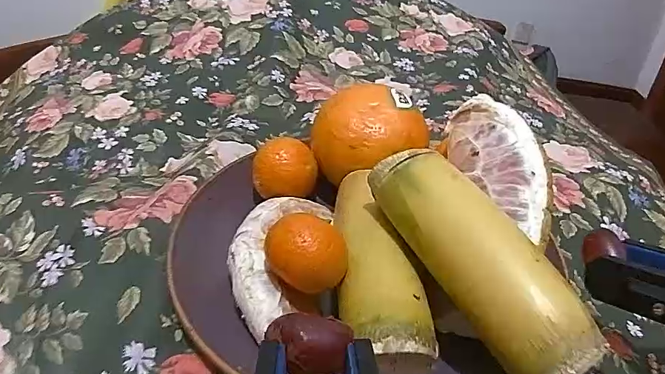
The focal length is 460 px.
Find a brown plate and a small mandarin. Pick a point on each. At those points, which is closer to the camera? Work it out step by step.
Brown plate: at (201, 273), depth ≈ 19.6 cm
Small mandarin: at (306, 252), depth ≈ 16.7 cm
Compare the depths: 16.7 < 19.6
Answer: small mandarin
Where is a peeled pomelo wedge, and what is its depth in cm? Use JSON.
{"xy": [500, 166], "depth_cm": 19.1}
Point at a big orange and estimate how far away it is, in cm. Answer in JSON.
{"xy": [369, 132], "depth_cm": 22.8}
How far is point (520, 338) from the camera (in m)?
0.137
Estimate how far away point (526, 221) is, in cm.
17.7
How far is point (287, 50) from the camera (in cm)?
41.1
